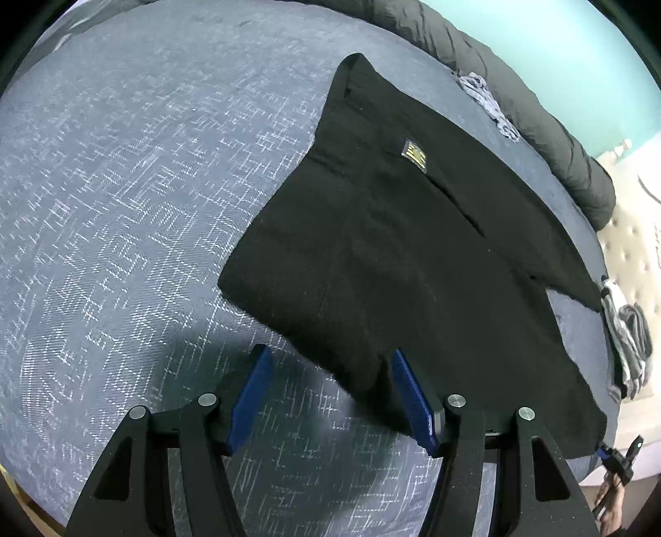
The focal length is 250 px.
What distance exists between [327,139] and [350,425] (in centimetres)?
19.4

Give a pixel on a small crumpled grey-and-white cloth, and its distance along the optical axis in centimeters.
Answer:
[488,103], 51.2 centimeters

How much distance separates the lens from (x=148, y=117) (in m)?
0.131

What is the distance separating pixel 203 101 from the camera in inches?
6.14

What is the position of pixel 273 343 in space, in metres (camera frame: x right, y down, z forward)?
(-0.030, 0.033, 0.127)

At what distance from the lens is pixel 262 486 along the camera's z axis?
0.311 feet

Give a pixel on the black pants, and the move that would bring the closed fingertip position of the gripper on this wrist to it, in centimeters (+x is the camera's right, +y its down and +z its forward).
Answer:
(413, 264), offset (5.5, -4.5, 3.3)

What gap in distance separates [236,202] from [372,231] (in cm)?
8.6

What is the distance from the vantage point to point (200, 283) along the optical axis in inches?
4.76

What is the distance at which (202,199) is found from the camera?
135 mm

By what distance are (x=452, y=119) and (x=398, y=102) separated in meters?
0.191

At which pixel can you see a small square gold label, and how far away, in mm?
(414, 154), 194 mm

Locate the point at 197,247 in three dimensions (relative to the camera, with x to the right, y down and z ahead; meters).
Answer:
(-0.074, -0.018, 0.126)

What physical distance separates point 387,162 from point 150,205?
170 millimetres

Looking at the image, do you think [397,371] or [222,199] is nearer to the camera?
[397,371]

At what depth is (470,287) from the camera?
0.187m

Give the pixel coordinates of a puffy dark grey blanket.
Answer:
(517,95)

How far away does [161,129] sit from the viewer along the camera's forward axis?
134 mm

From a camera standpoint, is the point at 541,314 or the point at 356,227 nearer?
the point at 356,227

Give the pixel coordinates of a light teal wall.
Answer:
(578,54)

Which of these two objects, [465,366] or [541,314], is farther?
[541,314]

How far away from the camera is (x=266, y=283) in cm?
11.7

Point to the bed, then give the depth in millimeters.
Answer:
(124, 186), 113 millimeters
